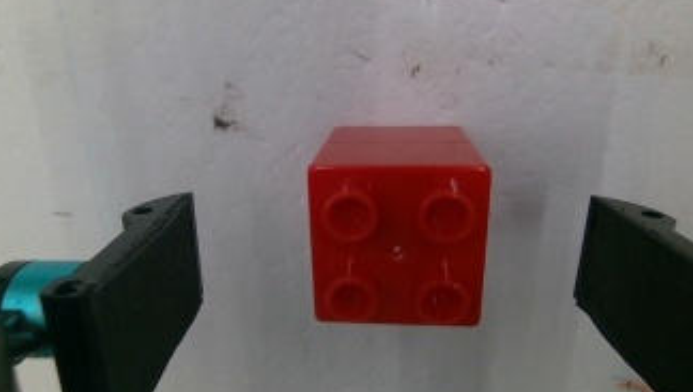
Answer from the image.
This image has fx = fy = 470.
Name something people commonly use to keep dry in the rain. An umbrella
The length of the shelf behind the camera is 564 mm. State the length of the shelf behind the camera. The shelf behind the camera is 564 mm long.
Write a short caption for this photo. A gripper poised around a toy brick.
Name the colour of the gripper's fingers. The gripper's fingers are black.
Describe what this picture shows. A red toy brick with four round studs sits on a scuffed white surface between two black gripper fingers.
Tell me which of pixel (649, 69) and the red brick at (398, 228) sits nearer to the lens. red brick at (398, 228)
